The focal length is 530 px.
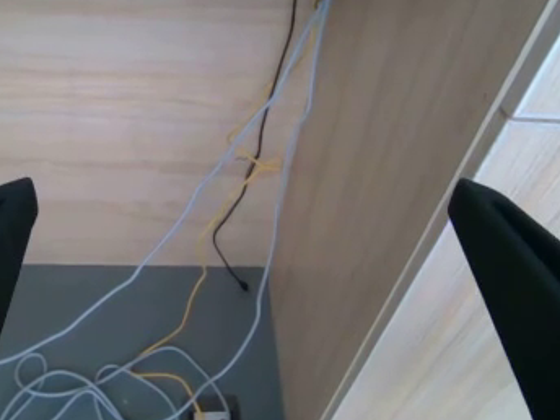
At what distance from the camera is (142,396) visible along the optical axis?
1.017 meters

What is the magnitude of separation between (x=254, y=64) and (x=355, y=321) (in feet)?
1.426

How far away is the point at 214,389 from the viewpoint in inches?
41.16

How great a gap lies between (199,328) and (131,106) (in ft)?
1.565

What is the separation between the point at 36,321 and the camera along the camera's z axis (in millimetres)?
1067

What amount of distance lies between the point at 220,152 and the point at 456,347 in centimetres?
52.9

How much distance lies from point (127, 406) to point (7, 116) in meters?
0.571

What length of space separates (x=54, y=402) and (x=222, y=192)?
50.9 centimetres

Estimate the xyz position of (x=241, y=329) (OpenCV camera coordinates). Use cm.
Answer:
(-8.1, 25.0, 113.2)

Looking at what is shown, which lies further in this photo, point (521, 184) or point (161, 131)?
point (161, 131)

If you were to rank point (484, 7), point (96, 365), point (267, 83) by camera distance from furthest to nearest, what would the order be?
point (96, 365)
point (267, 83)
point (484, 7)

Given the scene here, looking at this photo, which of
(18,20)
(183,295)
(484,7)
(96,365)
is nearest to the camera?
(484,7)

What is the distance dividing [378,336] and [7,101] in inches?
27.24

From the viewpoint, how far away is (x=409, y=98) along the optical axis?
1.870ft

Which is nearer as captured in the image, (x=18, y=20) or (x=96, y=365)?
(x=18, y=20)

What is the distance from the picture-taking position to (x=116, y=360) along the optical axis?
1048mm

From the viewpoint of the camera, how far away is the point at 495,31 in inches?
17.02

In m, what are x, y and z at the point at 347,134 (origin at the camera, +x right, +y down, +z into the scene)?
(0.086, -0.098, 0.743)

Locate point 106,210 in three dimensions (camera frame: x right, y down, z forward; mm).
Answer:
(-348, 4, 1069)

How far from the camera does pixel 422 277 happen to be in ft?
1.824

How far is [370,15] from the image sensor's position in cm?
67.8

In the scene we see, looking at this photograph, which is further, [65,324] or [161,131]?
[65,324]

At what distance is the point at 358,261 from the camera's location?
27.19 inches
